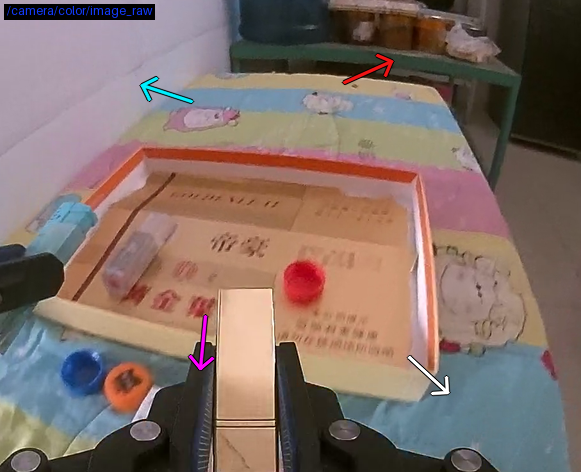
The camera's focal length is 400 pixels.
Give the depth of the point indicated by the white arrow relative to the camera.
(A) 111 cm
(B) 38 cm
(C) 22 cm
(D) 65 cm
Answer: (C)
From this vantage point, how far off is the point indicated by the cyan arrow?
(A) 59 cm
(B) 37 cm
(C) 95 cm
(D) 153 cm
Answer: (A)
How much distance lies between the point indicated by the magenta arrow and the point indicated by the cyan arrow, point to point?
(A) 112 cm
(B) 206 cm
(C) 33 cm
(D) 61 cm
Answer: (D)
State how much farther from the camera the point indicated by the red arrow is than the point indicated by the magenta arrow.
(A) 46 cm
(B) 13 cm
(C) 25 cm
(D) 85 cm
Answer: (D)
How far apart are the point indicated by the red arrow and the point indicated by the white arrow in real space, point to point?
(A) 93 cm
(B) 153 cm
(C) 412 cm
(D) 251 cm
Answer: (A)
